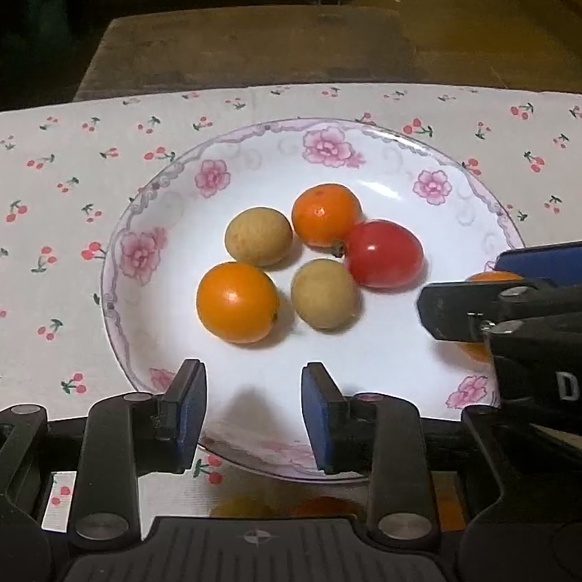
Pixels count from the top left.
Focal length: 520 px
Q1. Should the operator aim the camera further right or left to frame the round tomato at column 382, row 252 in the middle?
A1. right

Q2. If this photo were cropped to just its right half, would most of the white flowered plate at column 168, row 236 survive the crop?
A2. no

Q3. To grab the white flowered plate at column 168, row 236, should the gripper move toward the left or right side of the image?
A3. left

